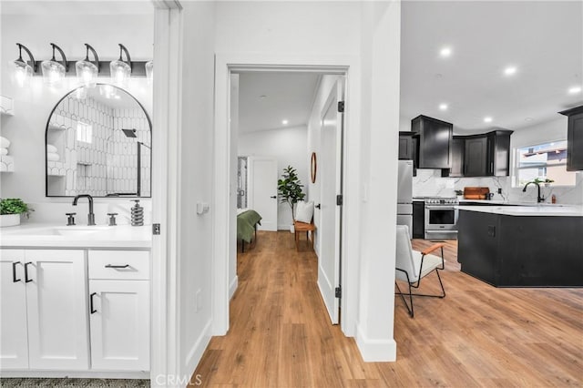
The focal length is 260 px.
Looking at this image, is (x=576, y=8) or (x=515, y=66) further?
(x=515, y=66)

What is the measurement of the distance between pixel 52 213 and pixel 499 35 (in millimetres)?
4218

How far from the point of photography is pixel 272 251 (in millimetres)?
4742

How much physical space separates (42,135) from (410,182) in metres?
5.16

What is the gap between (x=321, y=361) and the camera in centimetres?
173

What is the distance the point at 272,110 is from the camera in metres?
5.59

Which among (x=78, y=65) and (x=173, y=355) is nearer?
(x=173, y=355)

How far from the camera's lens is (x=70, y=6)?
6.25 ft

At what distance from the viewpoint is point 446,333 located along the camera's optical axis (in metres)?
2.08

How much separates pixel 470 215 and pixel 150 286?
148 inches

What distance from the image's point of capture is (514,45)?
8.84 ft

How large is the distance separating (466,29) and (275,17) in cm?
184

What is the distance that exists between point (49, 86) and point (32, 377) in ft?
6.49

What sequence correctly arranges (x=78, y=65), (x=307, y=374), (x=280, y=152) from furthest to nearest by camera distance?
(x=280, y=152) > (x=78, y=65) > (x=307, y=374)

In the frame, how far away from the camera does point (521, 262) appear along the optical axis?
3.07 m

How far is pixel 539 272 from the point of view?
121 inches

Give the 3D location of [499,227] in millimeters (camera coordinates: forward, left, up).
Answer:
(3055, -2428, -388)

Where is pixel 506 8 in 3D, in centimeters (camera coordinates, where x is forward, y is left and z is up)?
(217, -178, 154)

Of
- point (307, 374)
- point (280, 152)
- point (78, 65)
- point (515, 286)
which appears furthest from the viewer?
point (280, 152)

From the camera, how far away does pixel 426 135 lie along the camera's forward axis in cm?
570

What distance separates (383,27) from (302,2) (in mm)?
737

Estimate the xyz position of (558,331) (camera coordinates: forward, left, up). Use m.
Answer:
(2.13, -2.18, -1.12)
